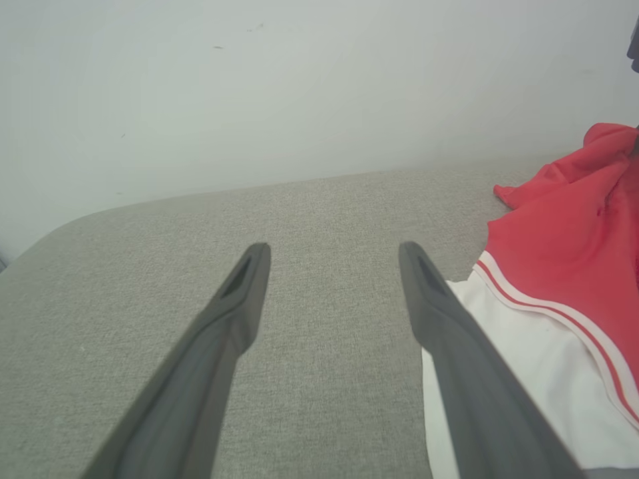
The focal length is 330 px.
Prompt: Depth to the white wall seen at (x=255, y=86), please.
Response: The depth is 54.6 centimeters.

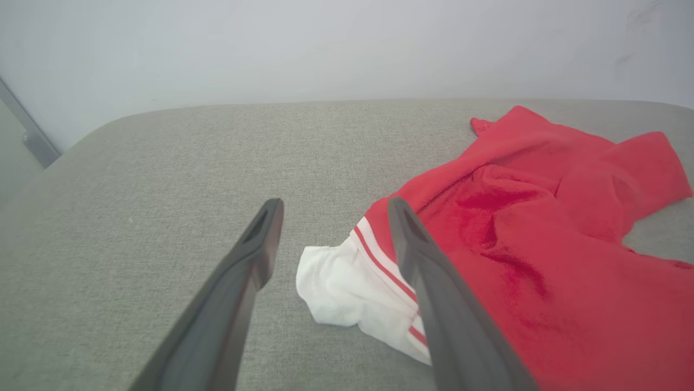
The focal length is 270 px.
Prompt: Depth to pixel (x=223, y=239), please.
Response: The depth is 22.3 centimeters.

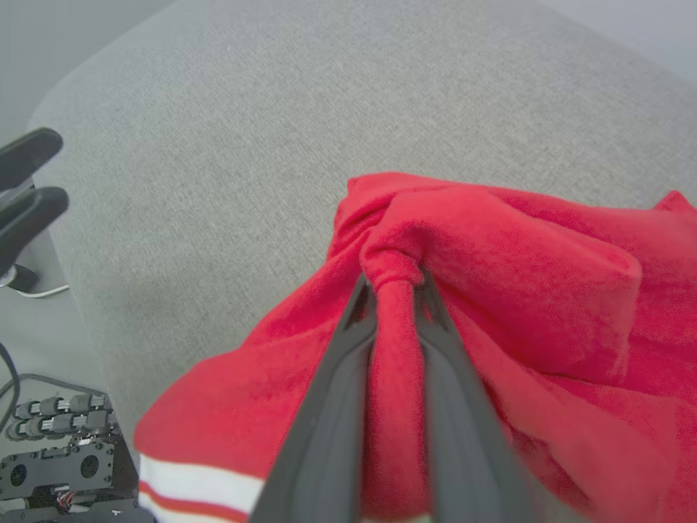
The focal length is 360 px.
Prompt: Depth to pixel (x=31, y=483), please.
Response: The depth is 44.3 centimeters.

